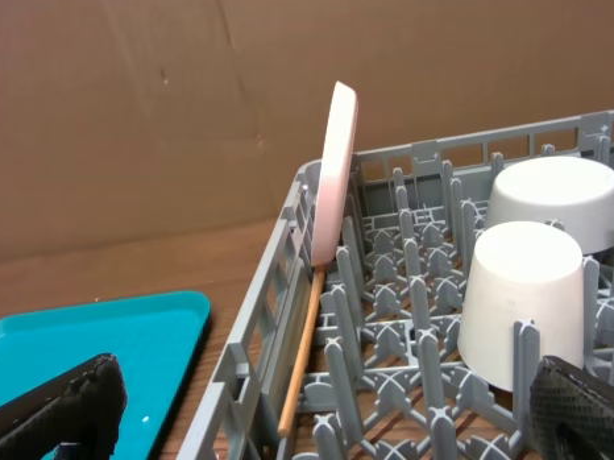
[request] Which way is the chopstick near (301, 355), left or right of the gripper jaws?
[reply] My answer: left.
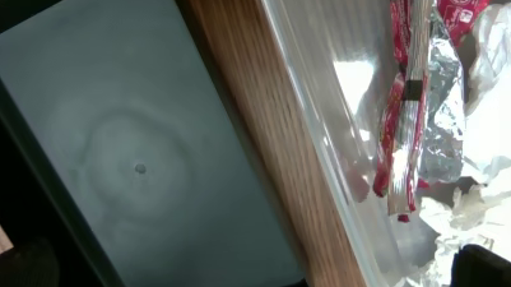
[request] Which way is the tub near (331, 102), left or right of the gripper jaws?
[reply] My answer: right.
